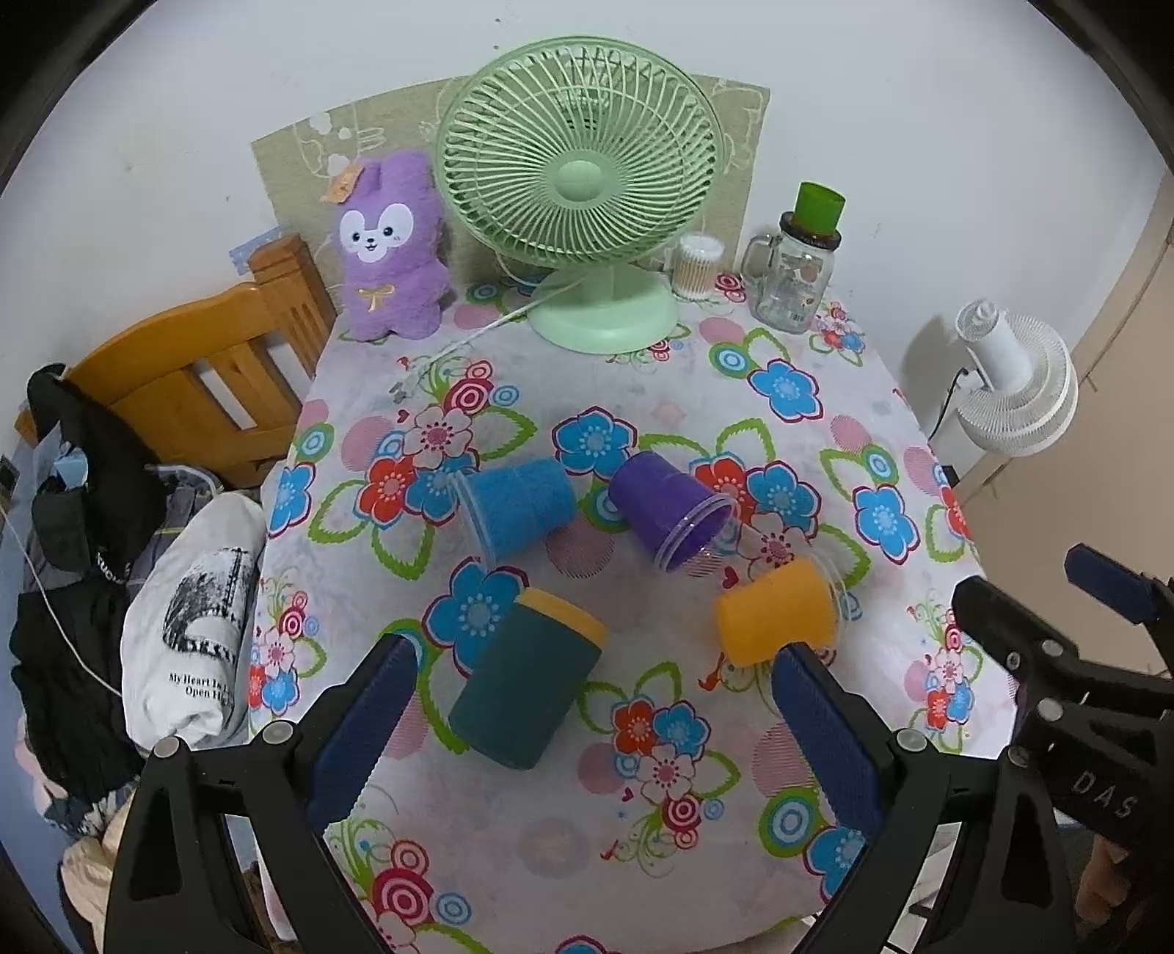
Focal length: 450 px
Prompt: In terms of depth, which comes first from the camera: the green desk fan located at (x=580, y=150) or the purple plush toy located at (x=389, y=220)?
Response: The green desk fan

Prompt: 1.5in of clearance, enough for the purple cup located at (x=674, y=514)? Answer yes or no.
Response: No

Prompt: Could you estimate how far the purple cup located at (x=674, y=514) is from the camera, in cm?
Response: 29.4cm

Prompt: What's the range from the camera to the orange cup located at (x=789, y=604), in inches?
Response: 10.6in

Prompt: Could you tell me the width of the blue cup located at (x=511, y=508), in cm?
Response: 7.8cm

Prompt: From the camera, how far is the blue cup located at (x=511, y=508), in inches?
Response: 12.0in

